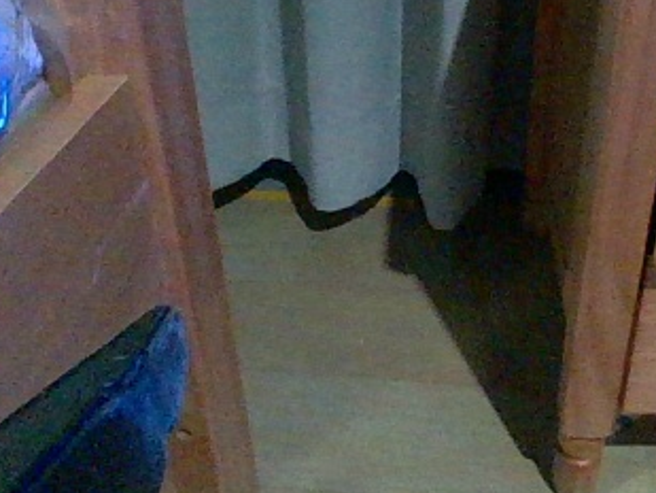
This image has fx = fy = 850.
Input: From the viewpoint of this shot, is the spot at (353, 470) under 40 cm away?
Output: No.
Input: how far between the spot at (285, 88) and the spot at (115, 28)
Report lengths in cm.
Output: 54.9
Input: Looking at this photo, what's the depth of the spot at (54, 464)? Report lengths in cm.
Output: 8.0
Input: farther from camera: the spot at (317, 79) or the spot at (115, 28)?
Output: spot at (317, 79)
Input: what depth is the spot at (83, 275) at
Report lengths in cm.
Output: 39.9
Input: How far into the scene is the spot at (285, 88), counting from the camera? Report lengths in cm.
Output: 95.0
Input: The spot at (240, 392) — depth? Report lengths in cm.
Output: 62.1
